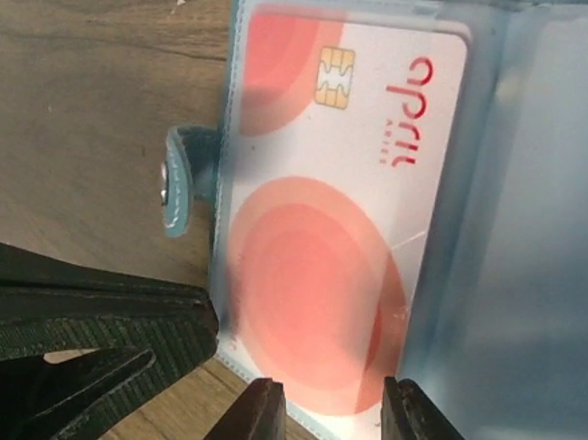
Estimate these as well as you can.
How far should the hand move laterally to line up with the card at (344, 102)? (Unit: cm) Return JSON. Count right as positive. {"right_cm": 0.2}
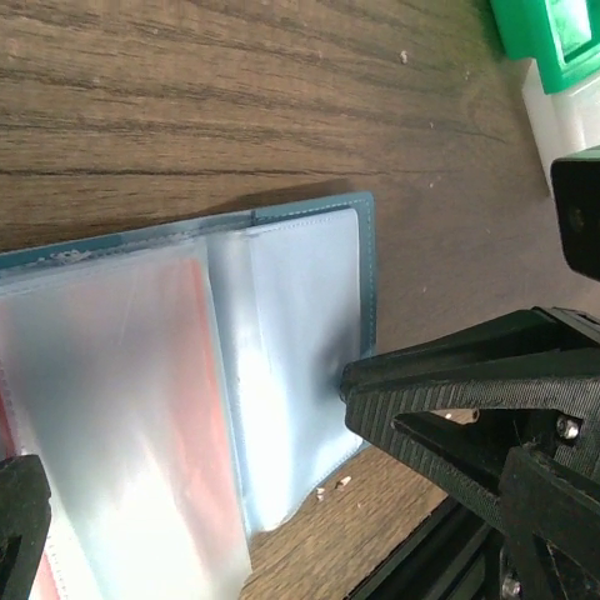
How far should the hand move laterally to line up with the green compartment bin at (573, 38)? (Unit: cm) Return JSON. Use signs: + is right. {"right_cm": 15.0}
